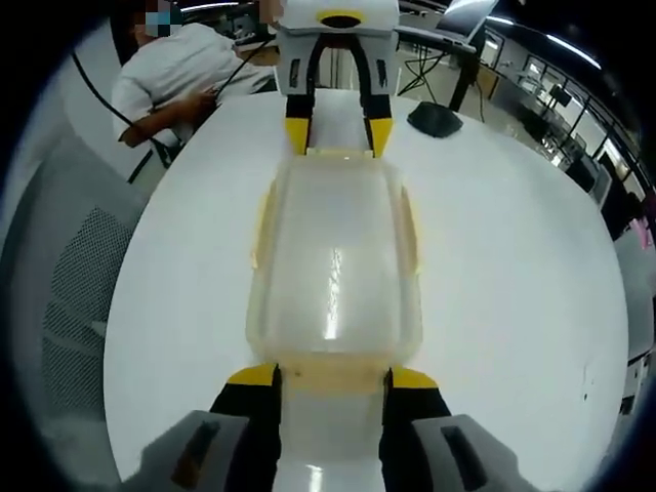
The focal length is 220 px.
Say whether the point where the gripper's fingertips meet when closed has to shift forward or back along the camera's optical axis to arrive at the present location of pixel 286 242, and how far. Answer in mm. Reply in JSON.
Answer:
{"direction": "forward", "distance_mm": 19}

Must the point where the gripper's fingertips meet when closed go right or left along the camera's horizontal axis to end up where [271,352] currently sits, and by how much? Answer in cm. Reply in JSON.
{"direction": "left", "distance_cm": 4.8}

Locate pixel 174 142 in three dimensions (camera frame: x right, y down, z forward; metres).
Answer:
(-0.444, -0.343, 0.433)

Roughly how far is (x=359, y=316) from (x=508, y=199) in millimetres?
243

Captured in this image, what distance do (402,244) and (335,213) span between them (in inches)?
2.14

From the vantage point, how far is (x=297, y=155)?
0.197 m

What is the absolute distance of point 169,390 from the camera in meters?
0.108

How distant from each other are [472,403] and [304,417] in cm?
12.1

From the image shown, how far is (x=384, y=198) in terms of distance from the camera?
0.565 ft

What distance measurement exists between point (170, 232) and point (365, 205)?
179 mm

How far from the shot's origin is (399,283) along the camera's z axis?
5.61 inches

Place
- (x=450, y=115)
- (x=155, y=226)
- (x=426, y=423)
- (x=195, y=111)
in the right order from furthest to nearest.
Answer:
(x=195, y=111)
(x=450, y=115)
(x=155, y=226)
(x=426, y=423)

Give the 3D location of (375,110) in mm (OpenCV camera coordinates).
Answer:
(40, -131, 150)

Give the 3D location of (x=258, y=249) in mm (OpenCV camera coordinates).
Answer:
(-50, -9, 149)

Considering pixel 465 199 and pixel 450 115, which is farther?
pixel 450 115

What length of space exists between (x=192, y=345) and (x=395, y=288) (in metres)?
0.150

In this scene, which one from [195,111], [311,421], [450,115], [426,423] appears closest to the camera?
[426,423]

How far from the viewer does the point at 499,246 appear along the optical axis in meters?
0.162

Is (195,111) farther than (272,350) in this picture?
Yes

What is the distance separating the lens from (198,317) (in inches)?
5.25

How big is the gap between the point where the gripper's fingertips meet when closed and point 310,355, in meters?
0.025

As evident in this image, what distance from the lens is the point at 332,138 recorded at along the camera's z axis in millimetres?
215

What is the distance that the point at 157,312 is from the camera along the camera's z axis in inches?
5.20

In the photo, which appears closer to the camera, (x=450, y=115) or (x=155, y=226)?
(x=155, y=226)

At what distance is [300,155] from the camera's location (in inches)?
7.62

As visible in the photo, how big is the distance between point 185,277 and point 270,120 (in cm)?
22.5

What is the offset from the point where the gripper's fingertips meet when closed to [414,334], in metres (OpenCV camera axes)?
(0.046, -0.007, 0.003)
